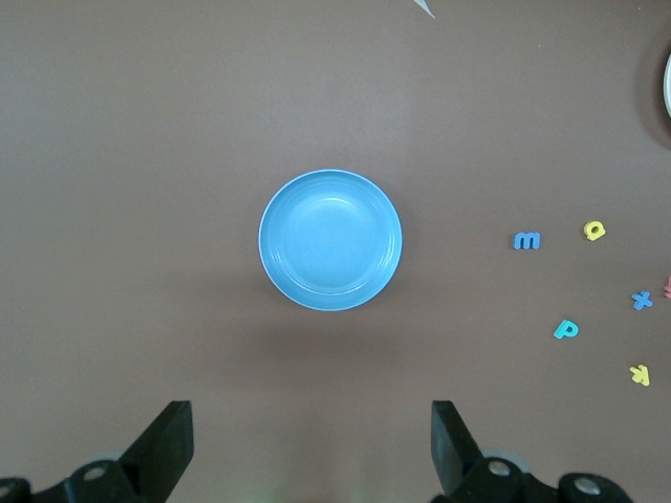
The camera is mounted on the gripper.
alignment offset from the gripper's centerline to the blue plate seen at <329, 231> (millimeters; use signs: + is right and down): [-3, -61]
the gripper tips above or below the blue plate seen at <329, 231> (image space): below
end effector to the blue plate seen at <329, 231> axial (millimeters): 415
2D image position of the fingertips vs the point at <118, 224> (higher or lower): lower
